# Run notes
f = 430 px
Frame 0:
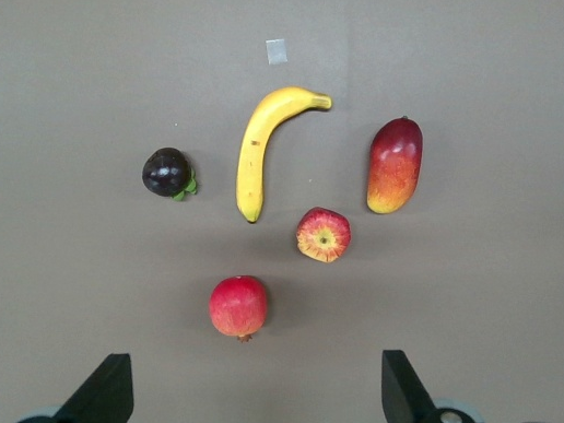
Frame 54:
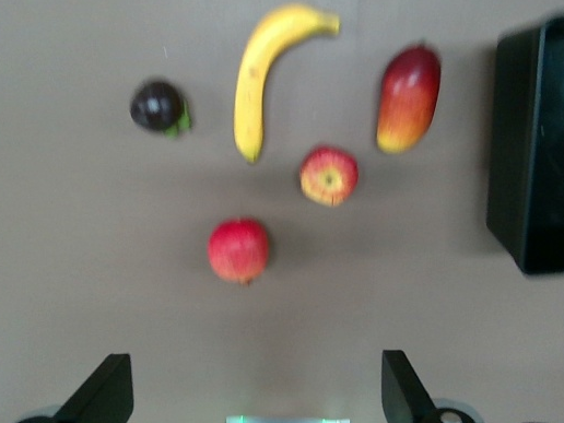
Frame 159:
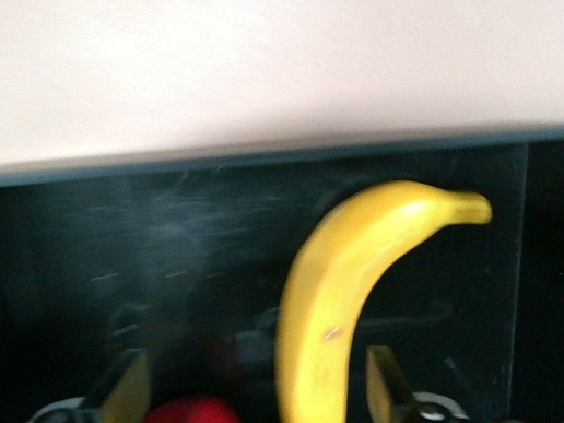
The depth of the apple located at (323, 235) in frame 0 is 51.9 cm.
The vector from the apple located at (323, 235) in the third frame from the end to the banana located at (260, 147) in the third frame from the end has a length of 13.5 cm.
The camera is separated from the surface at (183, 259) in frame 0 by 59.5 cm.
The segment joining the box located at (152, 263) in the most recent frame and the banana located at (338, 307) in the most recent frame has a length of 10.7 cm.
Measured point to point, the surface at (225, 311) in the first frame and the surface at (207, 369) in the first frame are 14.0 cm apart.
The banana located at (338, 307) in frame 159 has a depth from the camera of 21.7 cm.
